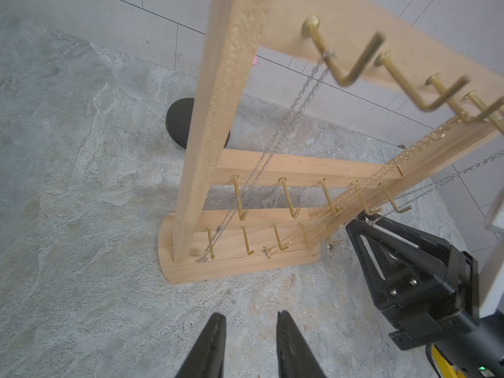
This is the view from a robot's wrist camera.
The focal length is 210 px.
To center the stand located at (220, 98) on the tool axis, the gripper moves 1 cm to the left and 8 cm up.
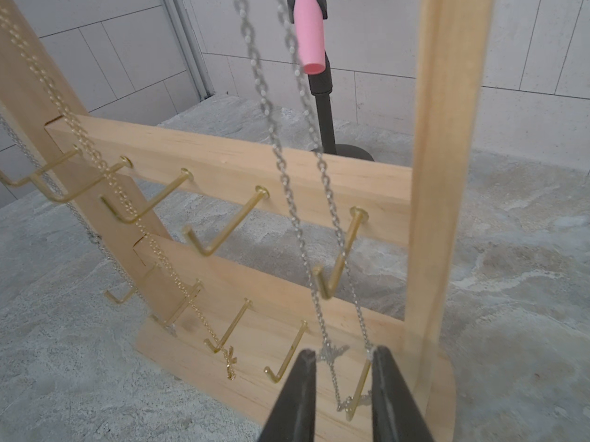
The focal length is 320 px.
To center the jewelry display stand located at (446, 128) on the tool axis, the gripper moves 2 cm to the right and 7 cm up.
